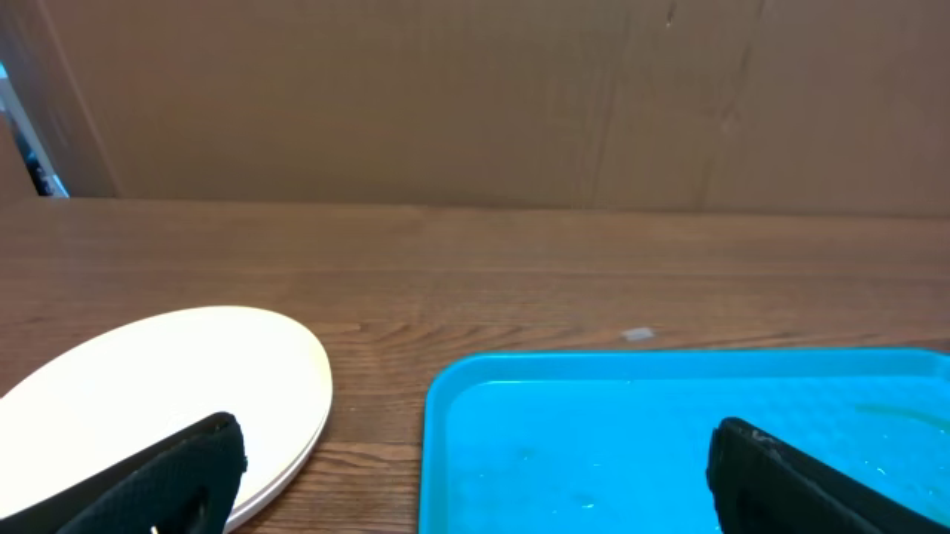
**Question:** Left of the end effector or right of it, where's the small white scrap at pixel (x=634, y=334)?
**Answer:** right

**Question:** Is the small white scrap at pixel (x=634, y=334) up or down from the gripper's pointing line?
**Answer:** down

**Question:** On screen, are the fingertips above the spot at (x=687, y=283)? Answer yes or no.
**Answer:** no

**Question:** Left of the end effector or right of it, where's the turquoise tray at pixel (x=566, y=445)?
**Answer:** right

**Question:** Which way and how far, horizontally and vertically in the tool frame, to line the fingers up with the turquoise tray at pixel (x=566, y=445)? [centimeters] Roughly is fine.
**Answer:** right 6 cm; down 16 cm

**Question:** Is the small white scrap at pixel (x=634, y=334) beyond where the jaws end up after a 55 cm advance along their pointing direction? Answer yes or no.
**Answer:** no

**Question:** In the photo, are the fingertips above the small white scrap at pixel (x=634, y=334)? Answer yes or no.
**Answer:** no

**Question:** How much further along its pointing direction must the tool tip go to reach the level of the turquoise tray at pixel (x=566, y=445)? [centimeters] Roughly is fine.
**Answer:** 15 cm

